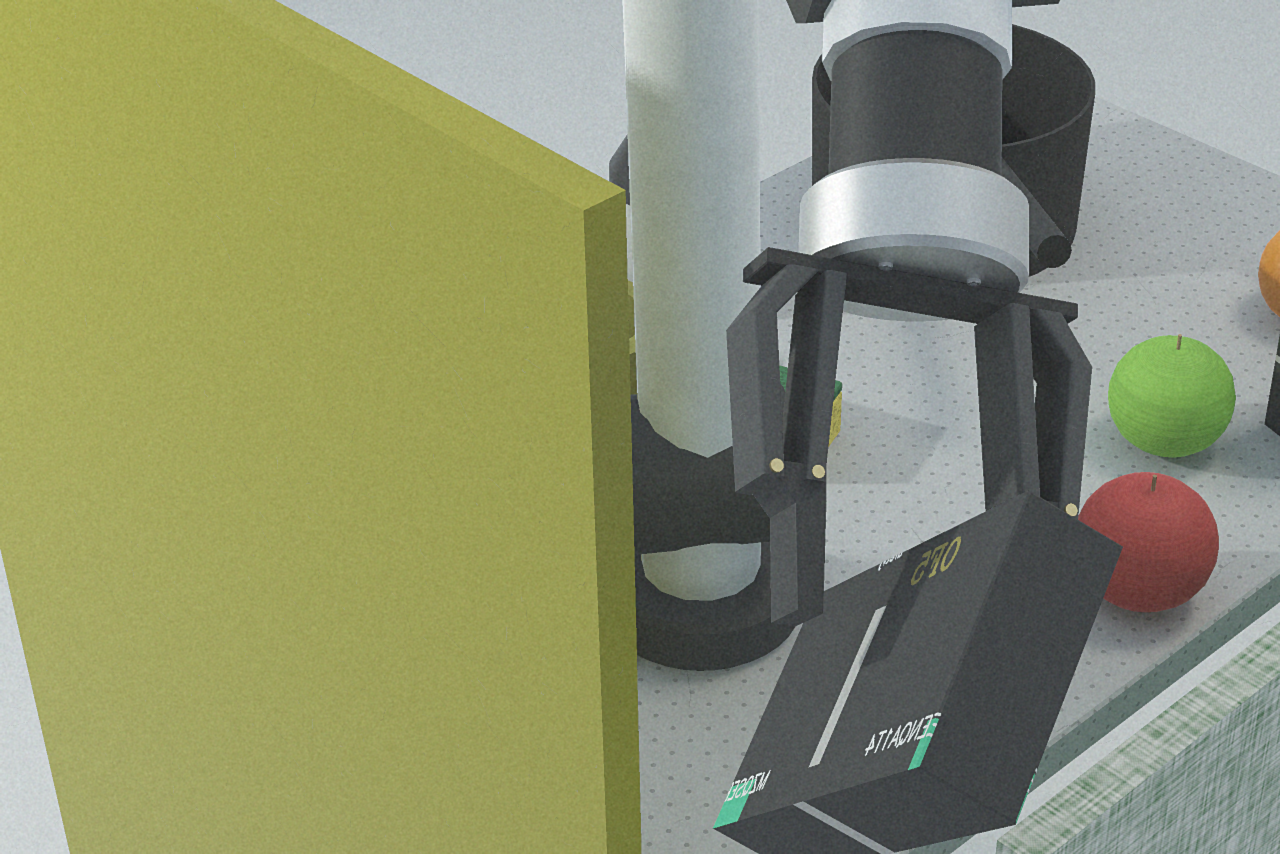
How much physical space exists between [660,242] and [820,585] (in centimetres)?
47.5

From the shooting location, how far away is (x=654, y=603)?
1348mm

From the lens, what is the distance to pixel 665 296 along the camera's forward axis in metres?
1.249

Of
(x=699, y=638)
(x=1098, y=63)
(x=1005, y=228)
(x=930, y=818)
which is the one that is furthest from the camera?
(x=1098, y=63)

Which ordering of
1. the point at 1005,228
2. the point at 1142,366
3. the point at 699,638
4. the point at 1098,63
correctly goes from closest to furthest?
1. the point at 1005,228
2. the point at 699,638
3. the point at 1142,366
4. the point at 1098,63

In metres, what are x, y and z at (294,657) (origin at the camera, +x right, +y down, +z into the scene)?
(-0.173, 0.115, 1.184)

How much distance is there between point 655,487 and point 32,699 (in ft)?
4.266

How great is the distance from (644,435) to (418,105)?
1.408 ft

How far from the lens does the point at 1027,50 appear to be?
1.747 m

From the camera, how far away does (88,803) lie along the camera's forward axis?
1.535 meters

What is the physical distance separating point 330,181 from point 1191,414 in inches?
27.33

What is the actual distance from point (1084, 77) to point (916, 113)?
90.4 centimetres

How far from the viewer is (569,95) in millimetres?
3418

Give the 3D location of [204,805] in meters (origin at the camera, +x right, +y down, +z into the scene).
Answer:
(-0.253, 0.219, 1.372)

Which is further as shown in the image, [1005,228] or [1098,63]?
[1098,63]

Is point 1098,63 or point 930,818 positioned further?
point 1098,63

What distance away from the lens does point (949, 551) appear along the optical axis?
2.550ft

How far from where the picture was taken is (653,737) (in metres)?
1.310

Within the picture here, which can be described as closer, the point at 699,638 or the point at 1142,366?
the point at 699,638

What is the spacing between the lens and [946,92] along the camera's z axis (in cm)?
83.2

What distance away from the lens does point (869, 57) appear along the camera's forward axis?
84.3 centimetres

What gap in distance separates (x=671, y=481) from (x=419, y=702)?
247 mm

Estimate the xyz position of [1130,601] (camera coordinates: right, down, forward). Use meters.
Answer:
(0.281, 0.100, 1.358)
